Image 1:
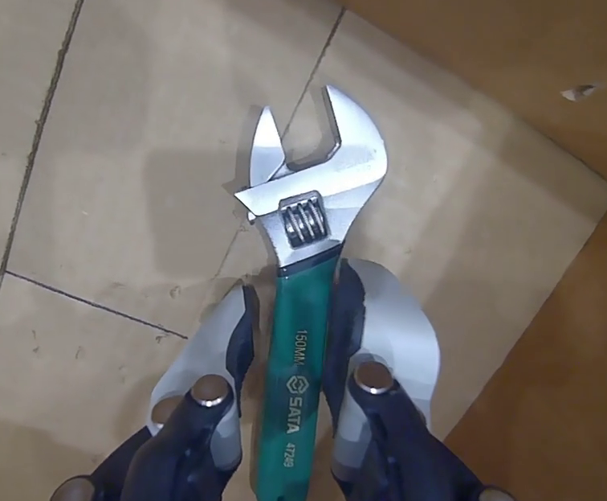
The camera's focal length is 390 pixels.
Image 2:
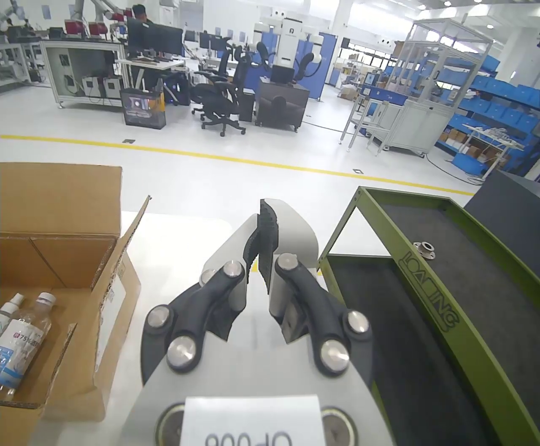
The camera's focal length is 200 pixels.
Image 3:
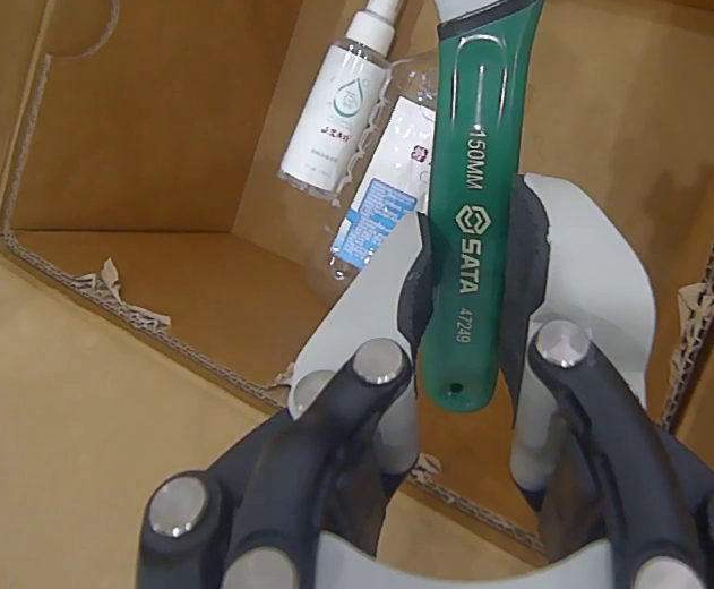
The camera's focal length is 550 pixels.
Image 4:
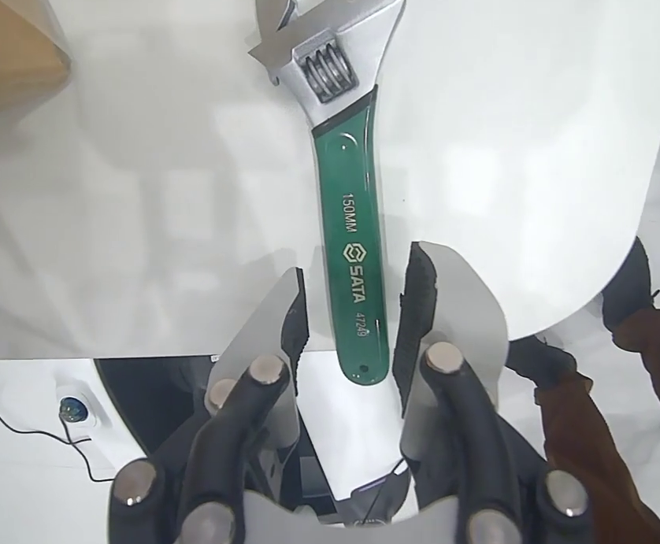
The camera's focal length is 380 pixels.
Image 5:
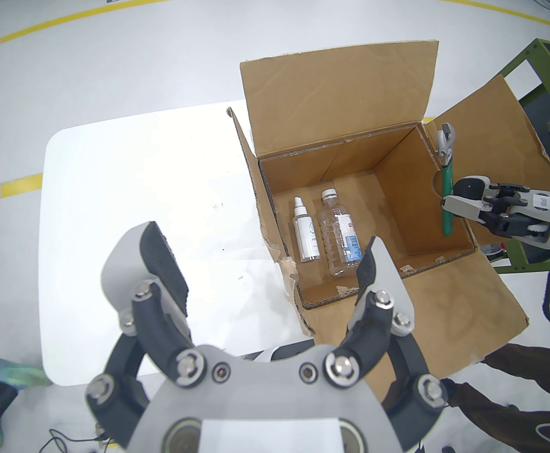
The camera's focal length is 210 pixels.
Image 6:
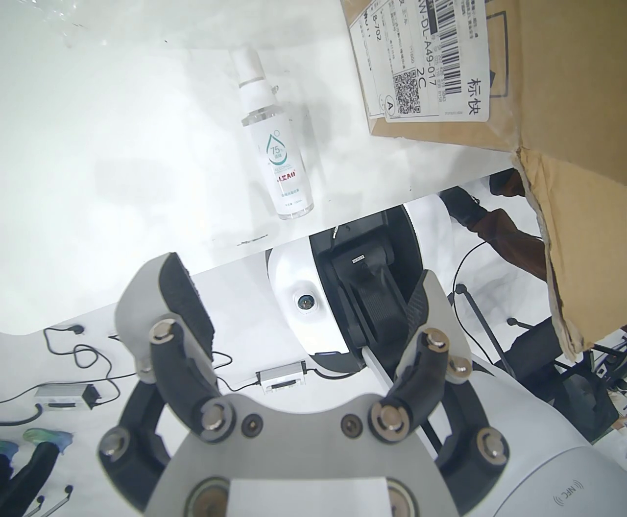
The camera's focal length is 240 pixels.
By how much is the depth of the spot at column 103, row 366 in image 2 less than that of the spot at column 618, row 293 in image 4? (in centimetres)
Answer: 42.6
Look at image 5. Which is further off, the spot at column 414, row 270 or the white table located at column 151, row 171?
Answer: white table located at column 151, row 171
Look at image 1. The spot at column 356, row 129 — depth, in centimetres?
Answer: 11.0
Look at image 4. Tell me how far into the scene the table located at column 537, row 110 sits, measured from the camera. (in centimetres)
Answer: 10.3
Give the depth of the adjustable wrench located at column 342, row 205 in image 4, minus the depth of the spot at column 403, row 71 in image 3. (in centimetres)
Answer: -17.7
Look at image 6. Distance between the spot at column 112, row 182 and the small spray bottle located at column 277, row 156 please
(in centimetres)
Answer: 16.0
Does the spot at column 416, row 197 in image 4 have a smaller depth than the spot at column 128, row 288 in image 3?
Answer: yes
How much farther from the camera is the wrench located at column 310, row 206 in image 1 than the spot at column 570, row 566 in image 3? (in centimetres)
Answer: 4.9
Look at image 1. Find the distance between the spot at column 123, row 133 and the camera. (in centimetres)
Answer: 10.6
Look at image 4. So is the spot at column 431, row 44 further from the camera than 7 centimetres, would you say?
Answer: yes
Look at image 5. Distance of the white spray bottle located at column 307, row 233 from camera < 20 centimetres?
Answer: no
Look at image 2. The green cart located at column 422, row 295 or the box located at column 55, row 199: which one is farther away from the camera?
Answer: green cart
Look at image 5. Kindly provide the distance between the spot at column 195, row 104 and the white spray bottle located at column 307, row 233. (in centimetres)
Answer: 123.7
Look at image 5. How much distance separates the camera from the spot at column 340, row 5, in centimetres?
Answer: 149.9
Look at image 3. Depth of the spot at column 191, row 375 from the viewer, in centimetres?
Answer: 22.4
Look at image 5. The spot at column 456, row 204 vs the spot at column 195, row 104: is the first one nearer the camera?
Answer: yes
